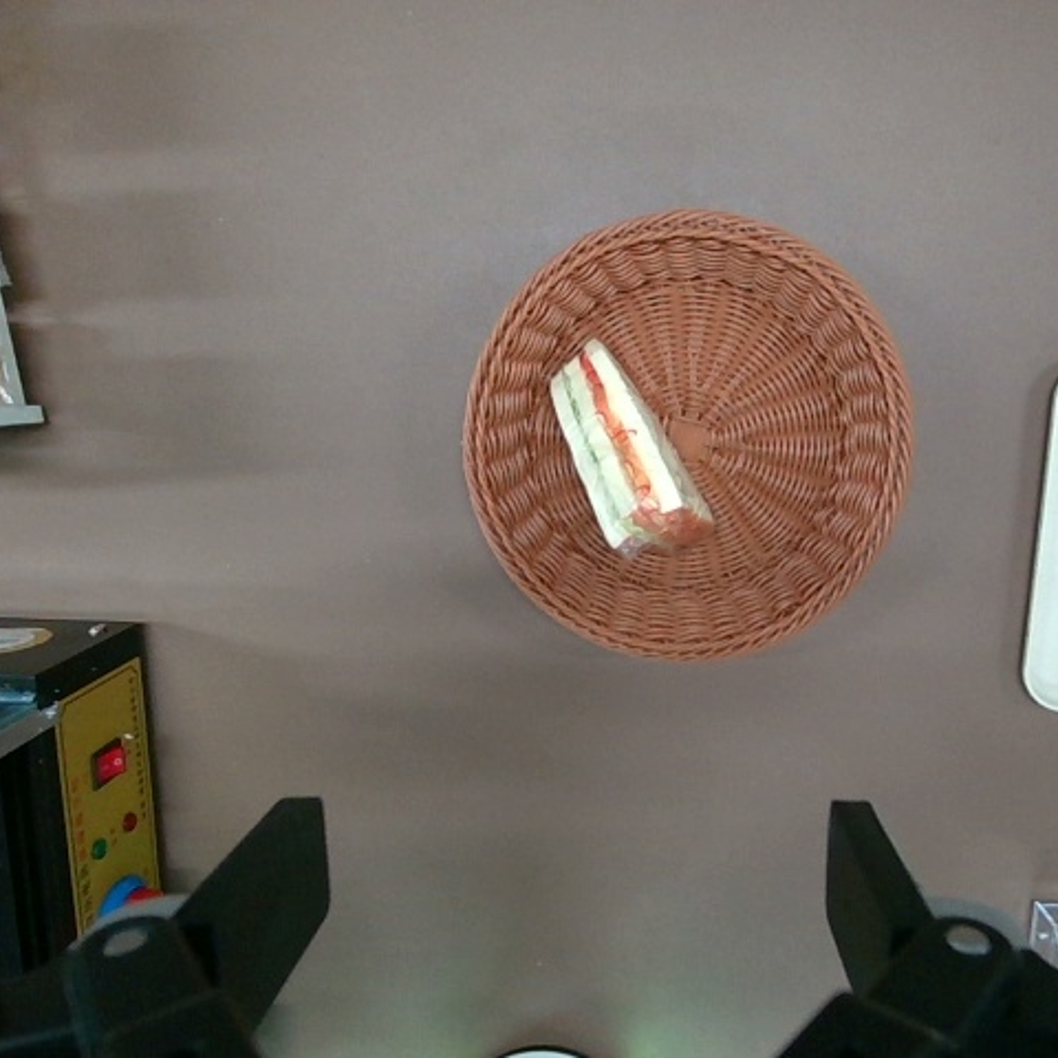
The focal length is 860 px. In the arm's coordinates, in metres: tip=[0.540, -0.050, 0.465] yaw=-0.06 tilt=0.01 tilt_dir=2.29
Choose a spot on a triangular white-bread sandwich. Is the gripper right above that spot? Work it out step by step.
Triangular white-bread sandwich: at (649, 505)
Where the gripper would land: (625, 537)
Error right in the image ≈ 0.014 m
Error up in the image ≈ 0.018 m
Image right, in the arm's axes = (cos(yaw), sin(yaw)) = (cos(-0.06), sin(-0.06)) = (0.998, -0.060)
Image up, in the arm's axes = (-sin(yaw), cos(yaw)) = (0.060, 0.998)
Move = error right × image right + error up × image up = 0.014 × (0.998, -0.060) + 0.018 × (0.060, 0.998) = (0.015, 0.017) m
Goal = tip + move = (0.540, -0.050) + (0.015, 0.017) = (0.555, -0.033) m
Distance to move = √(0.015² + 0.017²) = 0.023 m
Lined up (within 0.02 m)? 0.023 ≥ 0.02, so no
